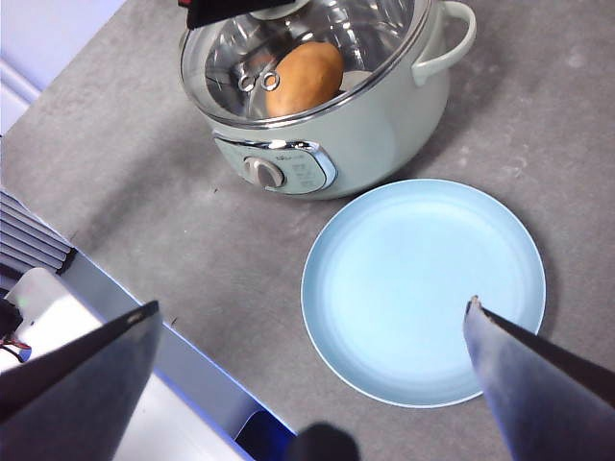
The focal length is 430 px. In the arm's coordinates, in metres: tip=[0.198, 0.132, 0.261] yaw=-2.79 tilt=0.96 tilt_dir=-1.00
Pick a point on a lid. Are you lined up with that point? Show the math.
Lid: pixel (232, 57)
Spot straight below the gripper: (406, 425)
Offset right in the picture ≈ -0.136 m
Offset up in the picture ≈ 0.349 m
Picture right, in the arm's axes = (cos(yaw), sin(yaw)) = (cos(-2.79), sin(-2.79)) = (-0.939, -0.344)
Picture up, in the arm's axes = (-sin(yaw), cos(yaw)) = (0.344, -0.939)
Move = offset right × picture right + offset up × picture up = -0.136 × (-0.939, -0.344) + 0.349 × (0.344, -0.939) = (0.248, -0.281) m
Goal = tip + move = (0.198, 0.132) + (0.248, -0.281) = (0.446, -0.149) m
Length of the move = √(0.248² + (-0.281)²) = 0.375 m
Lined up (within 0.02 m)? 0.375 ≥ 0.02, so no
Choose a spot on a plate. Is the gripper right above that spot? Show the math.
Plate: pixel (396, 266)
Spot straight below the gripper: (406, 425)
Offset right in the picture ≈ 0.005 m (measured in the arm's xy plane; from this camera angle, the point appears left of the landing spot)
Offset up in the picture ≈ 0.131 m
Picture right, in the arm's axes = (cos(yaw), sin(yaw)) = (cos(-2.79), sin(-2.79)) = (-0.939, -0.344)
Picture up, in the arm's axes = (-sin(yaw), cos(yaw)) = (0.344, -0.939)
Move = offset right × picture right + offset up × picture up = 0.005 × (-0.939, -0.344) + 0.131 × (0.344, -0.939) = (0.040, -0.125) m
Goal = tip + move = (0.198, 0.132) + (0.040, -0.125) = (0.238, 0.007) m
Length of the move = √(0.040² + (-0.125)²) = 0.131 m
Lined up (within 0.02 m)? 0.131 ≥ 0.02, so no
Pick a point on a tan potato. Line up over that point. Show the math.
Tan potato: pixel (310, 72)
Spot straight below the gripper: (406, 425)
Offset right in the picture ≈ -0.046 m
Offset up in the picture ≈ 0.289 m
Picture right, in the arm's axes = (cos(yaw), sin(yaw)) = (cos(-2.79), sin(-2.79)) = (-0.939, -0.344)
Picture up, in the arm's axes = (-sin(yaw), cos(yaw)) = (0.344, -0.939)
Move = offset right × picture right + offset up × picture up = -0.046 × (-0.939, -0.344) + 0.289 × (0.344, -0.939) = (0.143, -0.256) m
Goal = tip + move = (0.198, 0.132) + (0.143, -0.256) = (0.341, -0.124) m
Length of the move = √(0.143² + (-0.256)²) = 0.293 m
Lined up before moving (within 0.02 m)? 0.293 ≥ 0.02, so no
